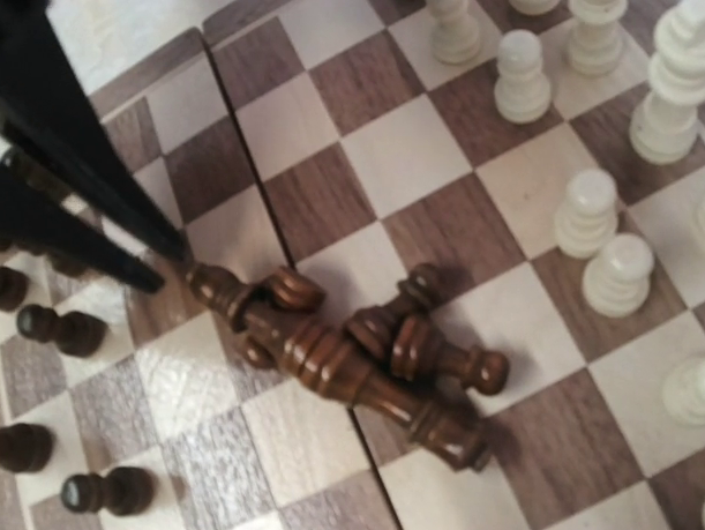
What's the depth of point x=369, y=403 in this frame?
137mm
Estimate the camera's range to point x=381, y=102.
178mm
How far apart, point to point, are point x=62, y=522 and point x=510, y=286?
156mm
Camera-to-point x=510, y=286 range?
149mm
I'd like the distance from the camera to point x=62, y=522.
169mm
